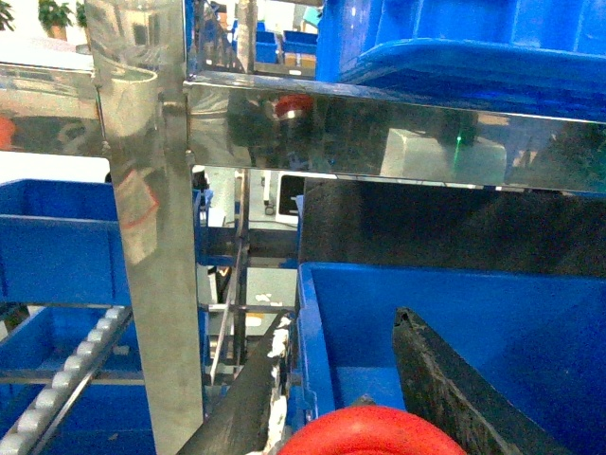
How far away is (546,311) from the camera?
558 millimetres

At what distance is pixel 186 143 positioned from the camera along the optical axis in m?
0.168

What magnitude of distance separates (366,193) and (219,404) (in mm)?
437

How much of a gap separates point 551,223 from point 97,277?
0.726 m

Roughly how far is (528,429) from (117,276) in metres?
0.725

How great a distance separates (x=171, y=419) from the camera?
255mm

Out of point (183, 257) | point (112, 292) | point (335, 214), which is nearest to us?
point (183, 257)

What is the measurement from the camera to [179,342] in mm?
222

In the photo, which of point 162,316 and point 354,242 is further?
point 354,242

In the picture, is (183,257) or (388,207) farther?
(388,207)

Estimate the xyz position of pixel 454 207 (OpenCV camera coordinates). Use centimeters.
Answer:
(18.5, -3.9, 50.5)

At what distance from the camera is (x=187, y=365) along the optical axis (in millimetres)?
233

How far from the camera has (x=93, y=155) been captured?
169 millimetres

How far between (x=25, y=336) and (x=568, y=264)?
1.185m

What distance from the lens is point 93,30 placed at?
5.96 inches

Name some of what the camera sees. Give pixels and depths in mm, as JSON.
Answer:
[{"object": "red button", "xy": [375, 434], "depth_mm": 65}]

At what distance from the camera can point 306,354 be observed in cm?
34.6

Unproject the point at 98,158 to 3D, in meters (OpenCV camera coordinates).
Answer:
(-0.095, -0.035, 0.169)
